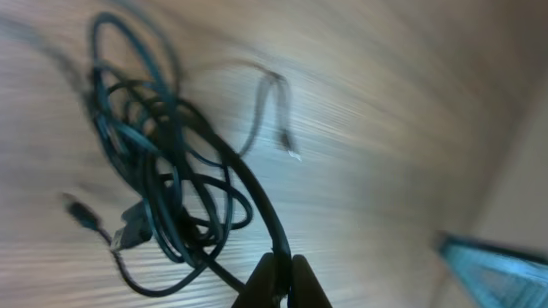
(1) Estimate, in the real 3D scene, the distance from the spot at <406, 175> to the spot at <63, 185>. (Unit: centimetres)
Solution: 42.8
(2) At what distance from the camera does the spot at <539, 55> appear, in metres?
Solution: 0.609
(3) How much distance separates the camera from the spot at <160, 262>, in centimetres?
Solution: 28.9
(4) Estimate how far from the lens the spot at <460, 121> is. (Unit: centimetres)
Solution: 51.7
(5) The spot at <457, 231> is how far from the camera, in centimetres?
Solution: 70.0
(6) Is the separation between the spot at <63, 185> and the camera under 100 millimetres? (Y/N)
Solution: N
